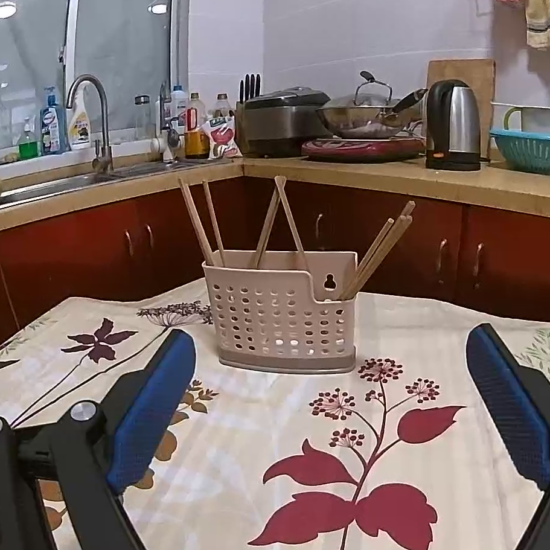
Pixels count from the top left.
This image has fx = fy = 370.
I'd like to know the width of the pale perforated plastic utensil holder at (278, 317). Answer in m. roughly 0.18 meters
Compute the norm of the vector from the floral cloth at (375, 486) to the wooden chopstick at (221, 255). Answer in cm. roughly 34 centimeters
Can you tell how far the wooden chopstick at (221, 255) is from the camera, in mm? roughly 474 millimeters
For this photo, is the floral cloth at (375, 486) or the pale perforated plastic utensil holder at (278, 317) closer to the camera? the floral cloth
